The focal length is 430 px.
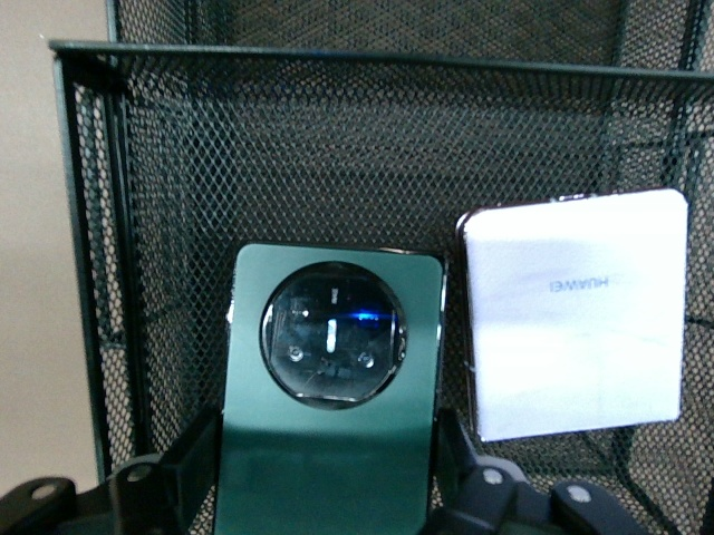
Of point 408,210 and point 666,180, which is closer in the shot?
point 666,180

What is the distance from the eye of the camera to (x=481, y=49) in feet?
0.863

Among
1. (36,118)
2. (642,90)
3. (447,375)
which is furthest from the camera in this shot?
(36,118)

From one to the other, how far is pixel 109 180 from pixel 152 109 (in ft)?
0.103

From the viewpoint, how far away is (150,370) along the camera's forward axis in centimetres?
16.8

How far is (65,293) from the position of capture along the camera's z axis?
0.278 m

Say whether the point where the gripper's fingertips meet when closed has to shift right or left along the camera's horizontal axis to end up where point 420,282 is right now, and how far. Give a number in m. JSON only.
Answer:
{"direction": "right", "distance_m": 0.030}

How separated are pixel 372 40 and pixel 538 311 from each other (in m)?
0.197

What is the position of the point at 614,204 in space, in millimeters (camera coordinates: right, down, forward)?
(84, -21, 141)

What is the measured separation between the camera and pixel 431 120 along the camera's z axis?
0.886 ft

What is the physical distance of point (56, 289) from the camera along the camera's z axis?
0.909 feet

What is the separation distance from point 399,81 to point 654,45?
189 millimetres

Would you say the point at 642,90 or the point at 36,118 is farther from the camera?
the point at 36,118

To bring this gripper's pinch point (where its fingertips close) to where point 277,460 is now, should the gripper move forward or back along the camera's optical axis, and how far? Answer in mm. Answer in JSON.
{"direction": "back", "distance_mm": 27}

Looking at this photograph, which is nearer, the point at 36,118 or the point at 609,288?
the point at 609,288

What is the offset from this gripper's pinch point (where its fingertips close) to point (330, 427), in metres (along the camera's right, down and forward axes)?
(0.002, -0.010, -0.028)

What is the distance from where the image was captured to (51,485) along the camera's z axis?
103mm

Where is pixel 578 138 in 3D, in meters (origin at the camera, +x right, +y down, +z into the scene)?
(0.141, -0.084, 0.276)

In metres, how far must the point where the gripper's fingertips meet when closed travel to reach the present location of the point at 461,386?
0.061

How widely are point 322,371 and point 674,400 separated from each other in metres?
0.126

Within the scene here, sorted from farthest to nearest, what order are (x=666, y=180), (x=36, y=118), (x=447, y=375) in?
1. (x=36, y=118)
2. (x=666, y=180)
3. (x=447, y=375)

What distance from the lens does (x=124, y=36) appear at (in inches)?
5.60

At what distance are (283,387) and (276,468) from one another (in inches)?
1.02

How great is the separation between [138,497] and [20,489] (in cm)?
2.9

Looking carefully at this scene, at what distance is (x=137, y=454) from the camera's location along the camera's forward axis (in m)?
0.160

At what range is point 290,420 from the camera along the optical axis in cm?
13.7

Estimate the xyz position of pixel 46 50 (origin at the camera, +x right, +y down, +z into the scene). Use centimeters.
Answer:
(-18.5, -12.9, 25.3)
